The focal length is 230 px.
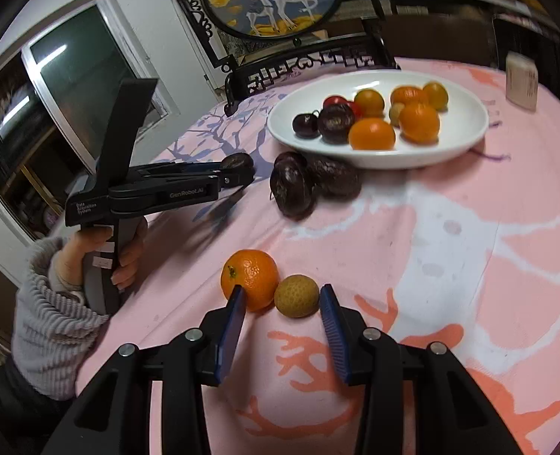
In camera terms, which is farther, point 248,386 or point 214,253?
point 214,253

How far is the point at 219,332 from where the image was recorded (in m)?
0.079

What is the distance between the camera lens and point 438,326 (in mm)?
90

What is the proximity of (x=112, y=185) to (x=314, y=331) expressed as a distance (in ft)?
0.539

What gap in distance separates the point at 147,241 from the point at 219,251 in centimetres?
12.6

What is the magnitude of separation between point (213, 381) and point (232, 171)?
0.175m

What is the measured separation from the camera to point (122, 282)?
0.596 ft

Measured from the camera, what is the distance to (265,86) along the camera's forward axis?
1.573 feet

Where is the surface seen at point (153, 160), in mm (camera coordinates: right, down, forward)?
(-290, -155, 457)

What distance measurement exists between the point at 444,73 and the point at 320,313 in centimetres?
51.4

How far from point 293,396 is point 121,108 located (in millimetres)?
204

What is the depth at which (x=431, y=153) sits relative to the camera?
0.128 meters

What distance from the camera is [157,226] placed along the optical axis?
0.258 meters

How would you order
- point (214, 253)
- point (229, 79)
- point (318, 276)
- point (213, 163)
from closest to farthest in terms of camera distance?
1. point (318, 276)
2. point (214, 253)
3. point (213, 163)
4. point (229, 79)

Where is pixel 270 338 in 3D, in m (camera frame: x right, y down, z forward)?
(-0.006, 0.064, 0.123)

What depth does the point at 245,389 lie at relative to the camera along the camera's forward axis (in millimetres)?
104

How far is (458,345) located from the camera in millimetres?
78

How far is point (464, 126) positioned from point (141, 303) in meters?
0.372

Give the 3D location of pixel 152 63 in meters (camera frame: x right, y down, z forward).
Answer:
(-0.733, -0.949, 0.918)

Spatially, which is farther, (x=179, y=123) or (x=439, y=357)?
(x=179, y=123)

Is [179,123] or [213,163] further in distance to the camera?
[179,123]

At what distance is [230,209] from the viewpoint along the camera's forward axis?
0.725 feet

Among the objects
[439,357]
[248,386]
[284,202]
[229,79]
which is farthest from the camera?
[229,79]
